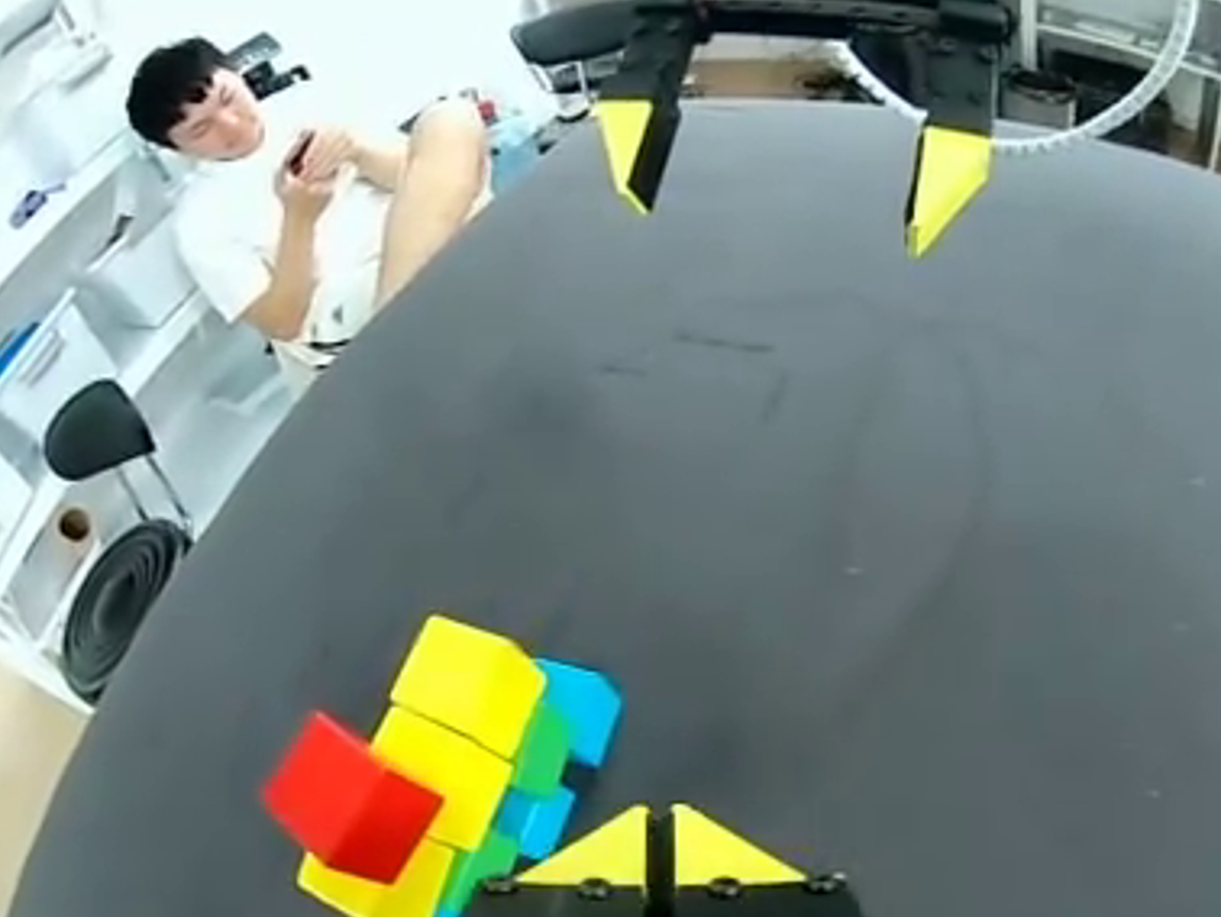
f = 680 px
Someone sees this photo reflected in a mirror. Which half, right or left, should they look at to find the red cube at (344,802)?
right
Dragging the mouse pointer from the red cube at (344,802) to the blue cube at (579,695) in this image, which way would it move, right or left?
right
